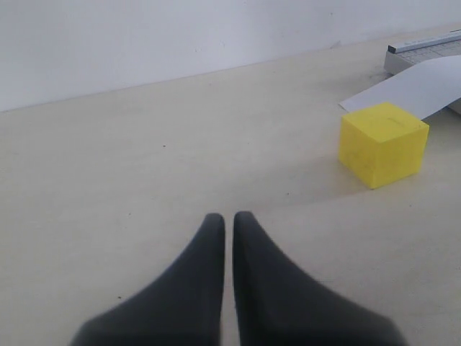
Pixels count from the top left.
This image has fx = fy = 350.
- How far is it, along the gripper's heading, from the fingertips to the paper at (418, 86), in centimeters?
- 36.3cm.
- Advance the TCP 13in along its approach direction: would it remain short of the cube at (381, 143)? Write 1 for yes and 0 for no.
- 0
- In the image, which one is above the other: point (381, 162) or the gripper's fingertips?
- Point (381, 162).
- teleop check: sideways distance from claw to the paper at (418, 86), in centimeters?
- 24.2cm right.
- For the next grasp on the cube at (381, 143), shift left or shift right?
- Right.
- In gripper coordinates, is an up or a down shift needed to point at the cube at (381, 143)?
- Down.
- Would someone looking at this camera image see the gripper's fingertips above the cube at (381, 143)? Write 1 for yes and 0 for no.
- 0.
